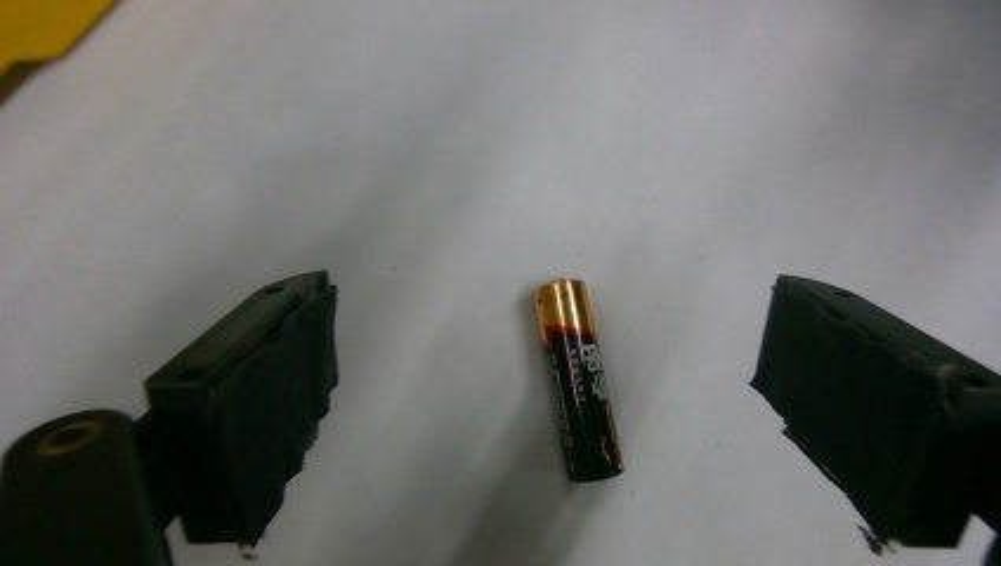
[request] Looking at this picture, how long is the black-and-copper battery (cm)?
[reply] 4.8 cm
[request] Grasp planning: width of the black-and-copper battery (cm)?
[reply] 1.3 cm
[request] How far is the black-and-copper battery from me, looking through this camera (cm)?
[reply] 12.2 cm
